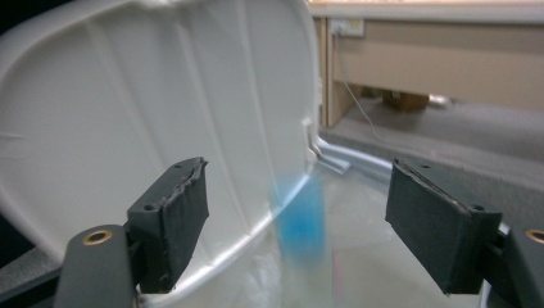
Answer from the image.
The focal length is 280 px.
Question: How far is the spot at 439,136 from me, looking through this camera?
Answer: The spot at 439,136 sits about 1571mm away.

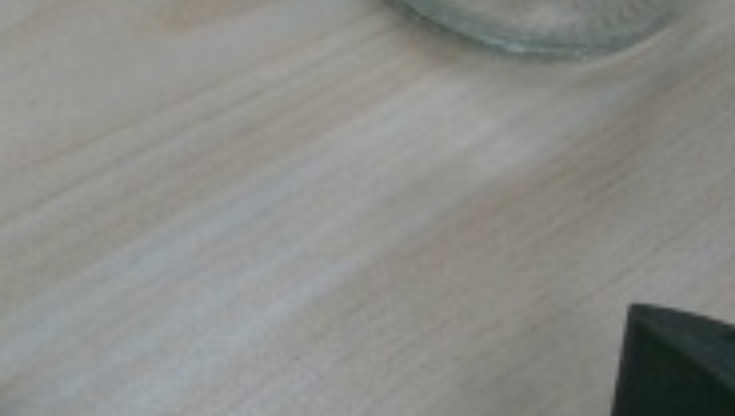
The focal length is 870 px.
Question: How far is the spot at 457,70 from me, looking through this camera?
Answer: The spot at 457,70 sits about 188mm away.

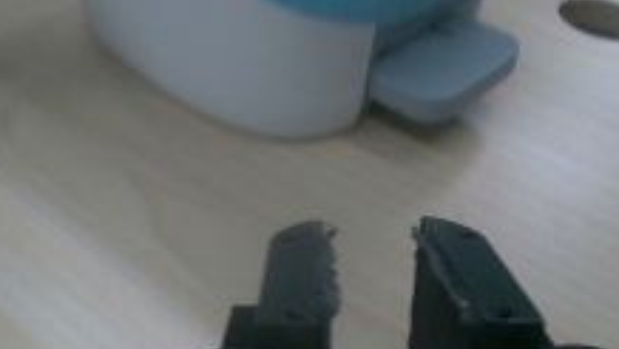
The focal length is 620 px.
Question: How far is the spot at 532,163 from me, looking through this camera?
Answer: The spot at 532,163 sits about 261mm away.

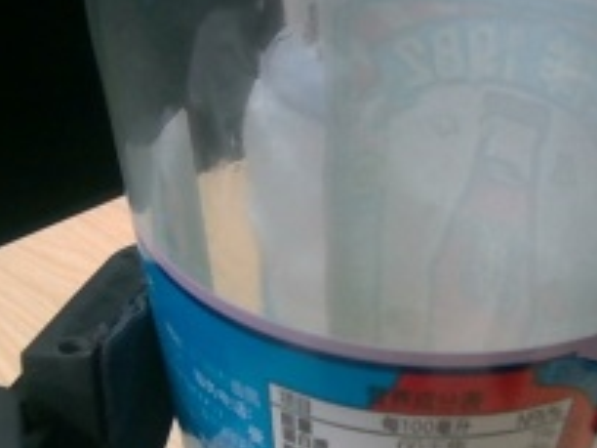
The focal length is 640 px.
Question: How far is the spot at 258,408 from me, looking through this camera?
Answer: The spot at 258,408 sits about 60mm away.

